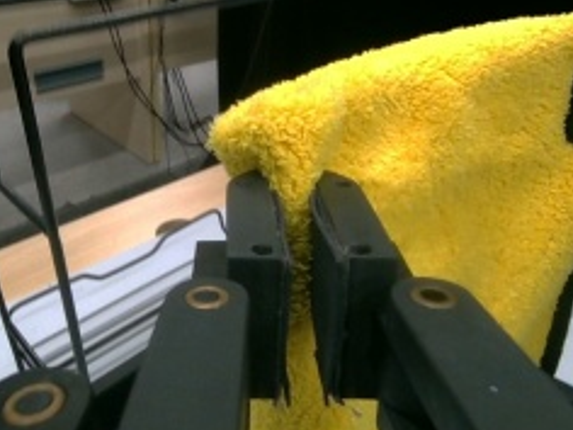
As far as I can tell, the spot at pixel (x=377, y=86) is 5 in from the camera.
In camera coordinates, the spot at pixel (x=348, y=428) has a depth of 5 in.
Compared with the spot at pixel (x=528, y=217), the spot at pixel (x=280, y=10) is farther from the lens by 50 in.
The vector from the spot at pixel (x=98, y=81) to the spot at pixel (x=91, y=224) has a length of 45 in.
Of the spot at pixel (x=467, y=122) and the spot at pixel (x=91, y=224), the one farther from the camera is the spot at pixel (x=91, y=224).
